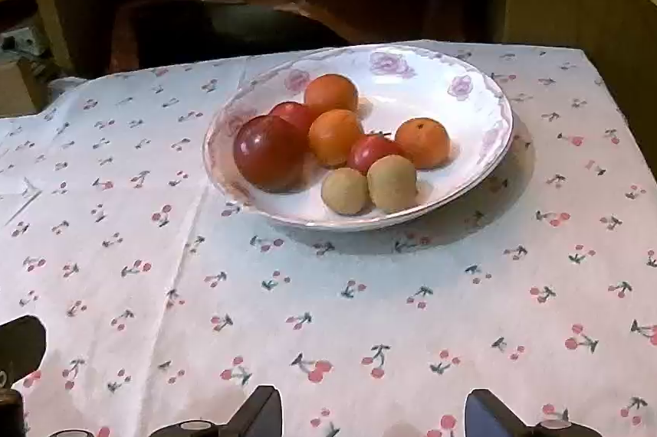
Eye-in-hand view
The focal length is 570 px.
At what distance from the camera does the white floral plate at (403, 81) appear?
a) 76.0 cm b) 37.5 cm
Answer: b
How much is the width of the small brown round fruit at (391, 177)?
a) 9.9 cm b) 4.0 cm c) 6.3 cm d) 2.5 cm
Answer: d
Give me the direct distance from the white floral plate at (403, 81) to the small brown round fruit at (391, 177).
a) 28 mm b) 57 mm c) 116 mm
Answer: c
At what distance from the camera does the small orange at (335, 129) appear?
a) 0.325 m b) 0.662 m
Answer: a
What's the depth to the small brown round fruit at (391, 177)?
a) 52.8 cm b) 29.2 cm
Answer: b
